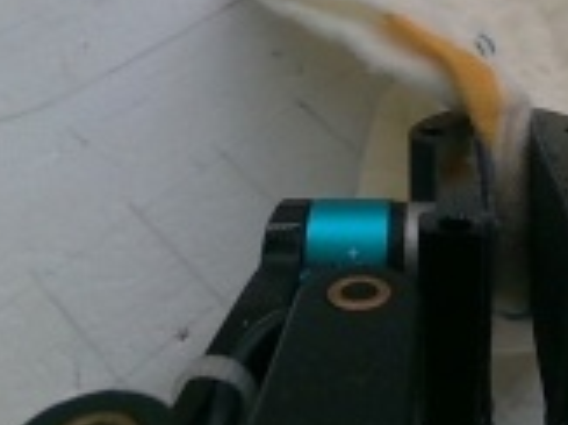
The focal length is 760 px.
I want to know how far point column 559, row 5 is from the camera. (in mm) That's 156 millimeters.
Give me the depth of point column 78, row 155. (in mm) Depth: 155 millimeters.
How far into the scene is point column 364, row 144, counting from the camera? (in mm) Estimated at 153 millimeters.
Give the 3D distance separating point column 541, row 78 and point column 559, row 5. (in mm) 23 millimeters
